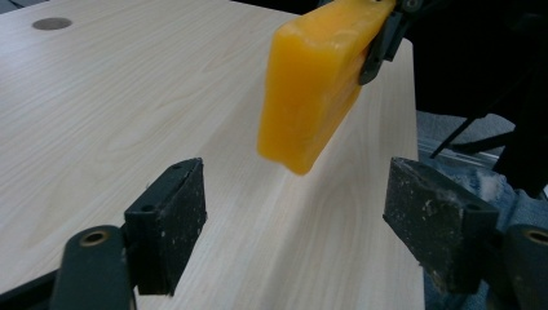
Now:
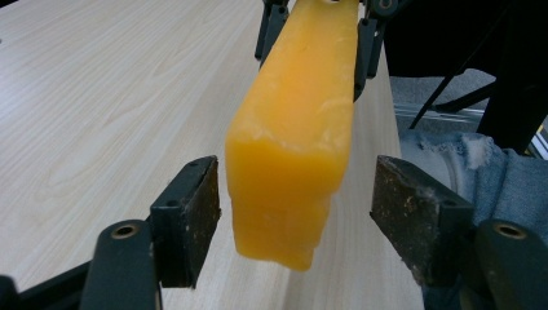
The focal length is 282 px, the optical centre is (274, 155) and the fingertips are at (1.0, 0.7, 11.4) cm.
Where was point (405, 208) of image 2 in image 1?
[423, 212]
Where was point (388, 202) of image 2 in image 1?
[404, 204]
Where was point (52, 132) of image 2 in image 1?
[112, 106]
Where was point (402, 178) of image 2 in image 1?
[420, 181]
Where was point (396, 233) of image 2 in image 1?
[413, 237]
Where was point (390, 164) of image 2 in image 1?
[406, 166]
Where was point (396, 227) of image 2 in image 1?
[413, 231]
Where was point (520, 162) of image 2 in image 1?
[529, 202]
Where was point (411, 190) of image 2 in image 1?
[430, 193]
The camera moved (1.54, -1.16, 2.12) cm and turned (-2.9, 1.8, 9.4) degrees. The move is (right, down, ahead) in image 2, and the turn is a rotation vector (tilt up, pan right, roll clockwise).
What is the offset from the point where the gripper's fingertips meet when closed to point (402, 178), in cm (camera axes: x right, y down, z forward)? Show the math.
Same point in image 1: (420, 181)
Lens distortion: small
Without the rotation = (420, 181) rotated by (2.9, -1.8, -9.4) degrees = (410, 143)
Shift in y = 143 - 178 = -35 px
Pixels from centre = 143 - 155 = -12 px
Depth = (focal length × move down - pixels from centre × move ahead) / shift = (282 × (-1.16) - (-12) × 2.12) / (-35) = (-327.12 - (-25.44)) / (-35) = -301.68 / (-35) = 8.6 cm
Right of the camera = (x - centre x) × depth / focal length = (402 - 274) × 8.6 / 282 = 3.9 cm
Down from the camera = (y - centre y) × depth / focal length = (178 - 155) × 8.6 / 282 = 0.7 cm
From the fingertips = (right, down, depth) - fingertips = (3.9, 0.7, 8.6) - (1.0, 0.7, 11.4) = (2.9, 0.0, -2.8) cm
Is that point where the fingertips would close? maybe
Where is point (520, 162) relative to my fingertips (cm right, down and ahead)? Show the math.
Same point in image 1: (529, 202)
Lens distortion: small, but the parallax is too slight for a reliable depth
Estimated depth ≈ 25.0 cm
Right of the camera ≈ 22.1 cm
Down from the camera ≈ 0.6 cm
From the fingertips = (right, down, depth) - fingertips = (22.1, 0.6, 25.0) - (1.0, 0.7, 11.4) = (21.1, -0.1, 13.6) cm
Is that point where the fingertips would close? no
